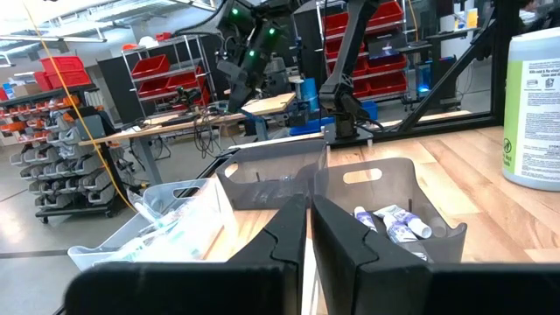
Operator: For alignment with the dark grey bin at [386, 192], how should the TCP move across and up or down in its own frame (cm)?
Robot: 14.7 centimetres to the right, then 13.8 centimetres down
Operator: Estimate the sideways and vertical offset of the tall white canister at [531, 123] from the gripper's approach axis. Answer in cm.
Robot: 33.1 centimetres to the right, then 2.9 centimetres down
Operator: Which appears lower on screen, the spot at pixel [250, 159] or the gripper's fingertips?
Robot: the gripper's fingertips
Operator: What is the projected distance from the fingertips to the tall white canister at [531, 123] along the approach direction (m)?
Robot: 0.283 metres
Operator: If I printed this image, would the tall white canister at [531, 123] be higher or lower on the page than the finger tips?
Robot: higher
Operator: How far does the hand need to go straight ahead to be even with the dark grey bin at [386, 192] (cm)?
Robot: 29.4 centimetres
